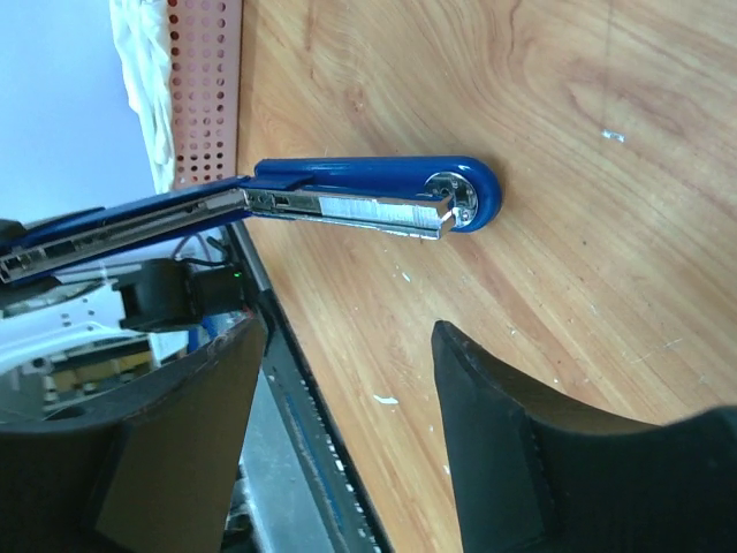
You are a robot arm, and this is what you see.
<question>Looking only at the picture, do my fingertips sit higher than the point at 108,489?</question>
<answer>Yes.</answer>
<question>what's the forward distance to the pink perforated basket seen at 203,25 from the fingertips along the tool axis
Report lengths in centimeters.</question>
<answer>40.0 centimeters.</answer>
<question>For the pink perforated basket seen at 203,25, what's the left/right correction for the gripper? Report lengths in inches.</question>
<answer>Left by 6.2 inches.</answer>
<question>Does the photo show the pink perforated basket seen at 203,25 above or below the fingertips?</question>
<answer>Above.</answer>
